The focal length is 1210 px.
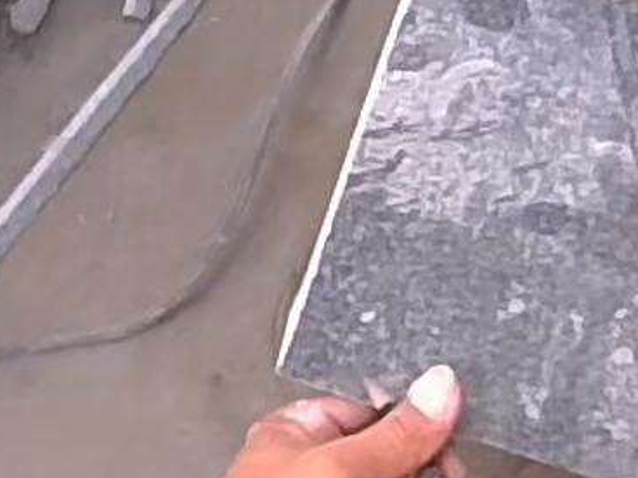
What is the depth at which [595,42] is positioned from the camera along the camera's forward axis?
560 mm

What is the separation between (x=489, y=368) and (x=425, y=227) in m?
0.07

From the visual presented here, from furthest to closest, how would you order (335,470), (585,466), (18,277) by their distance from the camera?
1. (18,277)
2. (585,466)
3. (335,470)

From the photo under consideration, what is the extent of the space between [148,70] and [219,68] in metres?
0.04

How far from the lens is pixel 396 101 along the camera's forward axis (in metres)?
0.55

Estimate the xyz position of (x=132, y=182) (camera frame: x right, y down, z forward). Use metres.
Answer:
(-0.108, -0.033, 0.709)

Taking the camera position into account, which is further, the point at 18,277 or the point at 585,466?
the point at 18,277

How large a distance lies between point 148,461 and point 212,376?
59 mm

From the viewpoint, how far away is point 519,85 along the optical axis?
552 millimetres

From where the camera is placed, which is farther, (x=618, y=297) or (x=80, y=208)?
(x=80, y=208)

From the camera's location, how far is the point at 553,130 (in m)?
0.55

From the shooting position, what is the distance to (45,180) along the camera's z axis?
70.1 centimetres

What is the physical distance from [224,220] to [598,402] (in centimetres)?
24.6

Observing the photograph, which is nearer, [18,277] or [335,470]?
[335,470]

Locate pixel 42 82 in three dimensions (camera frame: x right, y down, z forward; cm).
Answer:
(-16.2, -9.2, 71.3)

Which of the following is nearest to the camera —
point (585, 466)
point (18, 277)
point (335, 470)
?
point (335, 470)

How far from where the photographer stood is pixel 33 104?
2.332 feet

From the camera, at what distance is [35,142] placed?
2.325 ft

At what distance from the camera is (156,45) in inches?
27.88

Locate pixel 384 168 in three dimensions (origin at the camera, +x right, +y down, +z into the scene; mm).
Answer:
(29, -31, 539)

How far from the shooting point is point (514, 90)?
55.1 centimetres

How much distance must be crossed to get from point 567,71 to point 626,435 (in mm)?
167
